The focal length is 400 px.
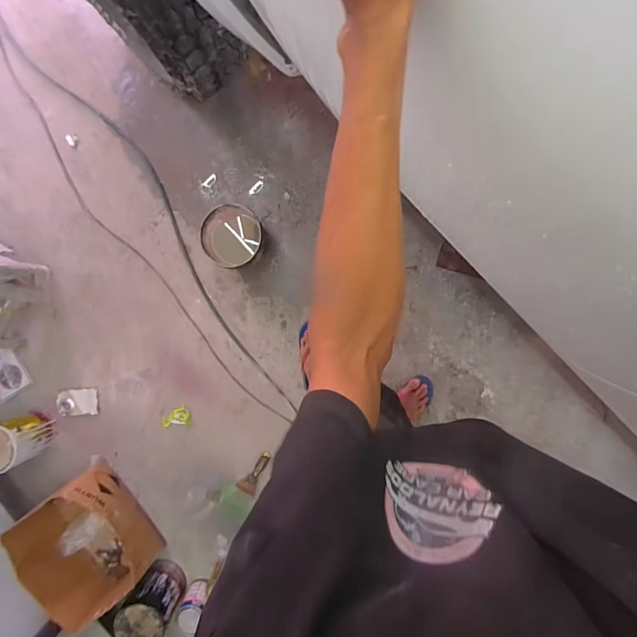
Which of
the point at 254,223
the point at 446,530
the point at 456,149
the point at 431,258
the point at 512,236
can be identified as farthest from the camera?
the point at 431,258

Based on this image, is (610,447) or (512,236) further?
(610,447)

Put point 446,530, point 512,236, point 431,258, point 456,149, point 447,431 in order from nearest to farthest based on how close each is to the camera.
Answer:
point 446,530 < point 456,149 < point 512,236 < point 447,431 < point 431,258

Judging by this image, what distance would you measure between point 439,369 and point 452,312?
21.0 cm

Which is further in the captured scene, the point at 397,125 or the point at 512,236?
the point at 512,236

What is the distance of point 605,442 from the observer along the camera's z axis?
1435 millimetres

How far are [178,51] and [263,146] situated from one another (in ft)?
1.948

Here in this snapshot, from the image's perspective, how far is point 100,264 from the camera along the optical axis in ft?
5.030

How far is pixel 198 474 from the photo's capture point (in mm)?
1526

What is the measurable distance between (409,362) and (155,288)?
0.998m

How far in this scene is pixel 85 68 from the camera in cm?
146.0

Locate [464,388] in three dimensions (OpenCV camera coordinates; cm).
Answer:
(51.7, 24.6, 146.2)

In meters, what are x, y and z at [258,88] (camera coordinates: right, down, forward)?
(-0.215, -0.827, 1.384)

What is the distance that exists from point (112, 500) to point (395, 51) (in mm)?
1595

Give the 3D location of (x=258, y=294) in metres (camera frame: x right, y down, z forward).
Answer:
(-0.228, -0.093, 1.477)

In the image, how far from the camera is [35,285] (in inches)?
56.95

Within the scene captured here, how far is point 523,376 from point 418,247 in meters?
0.590

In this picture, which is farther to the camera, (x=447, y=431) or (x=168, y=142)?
(x=168, y=142)

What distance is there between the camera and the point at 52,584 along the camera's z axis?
1433 millimetres

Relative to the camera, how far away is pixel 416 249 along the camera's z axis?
1419mm

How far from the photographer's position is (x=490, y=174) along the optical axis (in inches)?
14.91

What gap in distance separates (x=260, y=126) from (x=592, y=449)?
64.91 inches

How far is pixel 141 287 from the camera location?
59.80 inches
